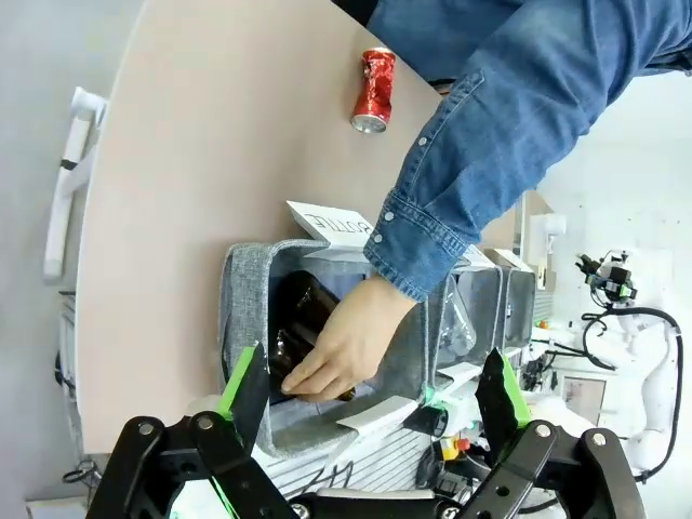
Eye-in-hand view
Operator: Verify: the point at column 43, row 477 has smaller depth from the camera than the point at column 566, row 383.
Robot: yes
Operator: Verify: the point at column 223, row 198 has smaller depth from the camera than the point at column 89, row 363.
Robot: no
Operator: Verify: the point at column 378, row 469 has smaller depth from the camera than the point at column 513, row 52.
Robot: no
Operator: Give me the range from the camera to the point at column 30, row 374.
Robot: 84.7 cm
